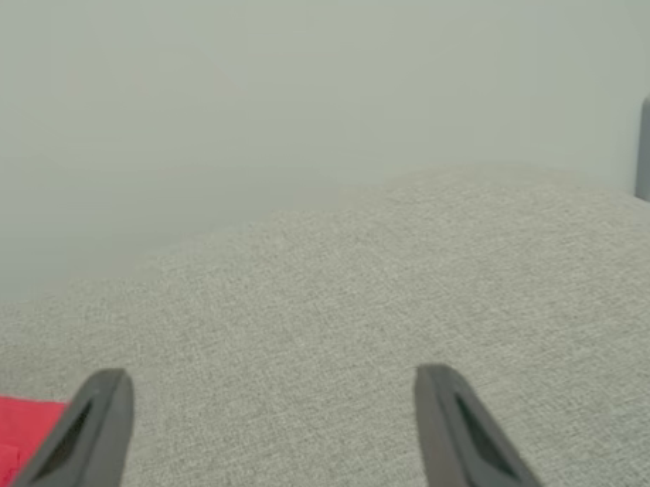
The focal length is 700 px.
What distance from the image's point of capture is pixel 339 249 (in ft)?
1.416

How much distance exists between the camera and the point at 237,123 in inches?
31.41

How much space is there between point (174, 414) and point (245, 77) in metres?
0.547

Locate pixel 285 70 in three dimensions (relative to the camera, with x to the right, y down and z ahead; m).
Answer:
(-0.045, -0.188, 0.797)

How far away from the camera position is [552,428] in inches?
10.56

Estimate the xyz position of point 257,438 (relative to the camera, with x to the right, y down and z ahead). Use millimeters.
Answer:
(-28, 80, 281)

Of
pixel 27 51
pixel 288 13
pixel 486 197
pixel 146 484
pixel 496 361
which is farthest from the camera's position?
pixel 288 13

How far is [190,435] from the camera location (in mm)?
287

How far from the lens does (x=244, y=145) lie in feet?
2.661

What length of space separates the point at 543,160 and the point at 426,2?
267 mm

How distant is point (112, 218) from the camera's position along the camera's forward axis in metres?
0.784

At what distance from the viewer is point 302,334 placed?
348 mm

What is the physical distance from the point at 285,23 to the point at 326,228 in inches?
15.17

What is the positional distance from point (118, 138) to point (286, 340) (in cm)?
48.7

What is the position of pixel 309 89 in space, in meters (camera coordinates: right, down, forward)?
(-0.019, -0.170, 0.815)

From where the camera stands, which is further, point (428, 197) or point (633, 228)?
point (428, 197)

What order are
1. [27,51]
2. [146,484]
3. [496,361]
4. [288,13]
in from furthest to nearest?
[288,13], [27,51], [496,361], [146,484]

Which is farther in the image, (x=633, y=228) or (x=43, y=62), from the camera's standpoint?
(x=43, y=62)

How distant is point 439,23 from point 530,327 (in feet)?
1.932

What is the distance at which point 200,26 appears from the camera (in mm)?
749

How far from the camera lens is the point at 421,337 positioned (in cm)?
33.2

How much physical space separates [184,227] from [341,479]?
59.3 centimetres

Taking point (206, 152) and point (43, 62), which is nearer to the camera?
point (43, 62)
